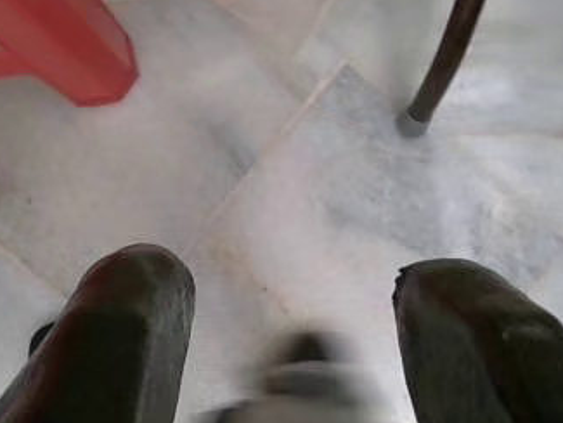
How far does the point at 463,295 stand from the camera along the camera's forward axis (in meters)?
0.08

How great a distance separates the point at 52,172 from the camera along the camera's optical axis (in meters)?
0.66

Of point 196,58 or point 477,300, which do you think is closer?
point 477,300

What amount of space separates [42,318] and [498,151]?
46.1 centimetres

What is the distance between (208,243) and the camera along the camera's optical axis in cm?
66.1

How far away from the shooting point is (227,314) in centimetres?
65.7

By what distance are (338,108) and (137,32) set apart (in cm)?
20.6

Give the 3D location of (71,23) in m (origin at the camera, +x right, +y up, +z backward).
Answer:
(-0.161, 0.143, -0.529)

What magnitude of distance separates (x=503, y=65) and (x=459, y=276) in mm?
628

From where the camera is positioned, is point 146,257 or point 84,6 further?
point 84,6

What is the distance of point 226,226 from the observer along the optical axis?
0.66 meters

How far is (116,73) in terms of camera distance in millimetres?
631

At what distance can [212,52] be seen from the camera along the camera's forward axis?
0.67 metres

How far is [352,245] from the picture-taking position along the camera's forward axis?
2.171 feet

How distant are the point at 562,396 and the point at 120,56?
60.9cm

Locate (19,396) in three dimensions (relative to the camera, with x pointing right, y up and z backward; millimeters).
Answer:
(-24, -17, -62)

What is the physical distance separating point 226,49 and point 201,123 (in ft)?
0.25

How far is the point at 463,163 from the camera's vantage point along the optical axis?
0.67 metres

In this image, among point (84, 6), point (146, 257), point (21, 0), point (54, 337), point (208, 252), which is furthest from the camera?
point (208, 252)

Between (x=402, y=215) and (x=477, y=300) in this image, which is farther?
(x=402, y=215)

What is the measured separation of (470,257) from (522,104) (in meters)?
0.15

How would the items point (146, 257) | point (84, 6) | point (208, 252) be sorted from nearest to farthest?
point (146, 257) → point (84, 6) → point (208, 252)

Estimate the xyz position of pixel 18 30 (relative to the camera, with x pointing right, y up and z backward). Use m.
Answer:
(-0.187, 0.128, -0.488)
